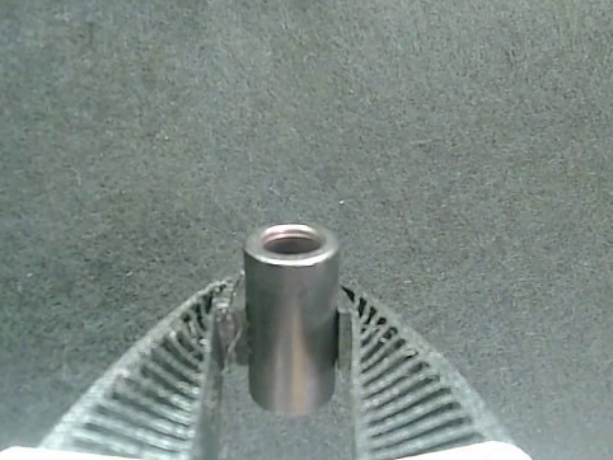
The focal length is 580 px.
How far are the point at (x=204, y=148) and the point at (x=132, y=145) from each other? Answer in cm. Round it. approx 2 centimetres
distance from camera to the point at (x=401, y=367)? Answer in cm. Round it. About 10 centimetres from the camera.
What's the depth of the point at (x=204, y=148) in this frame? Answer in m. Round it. Around 0.19 metres.
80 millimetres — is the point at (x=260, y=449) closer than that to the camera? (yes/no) no
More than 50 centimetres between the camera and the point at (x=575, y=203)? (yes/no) no
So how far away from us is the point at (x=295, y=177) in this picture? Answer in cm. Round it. About 19 centimetres.
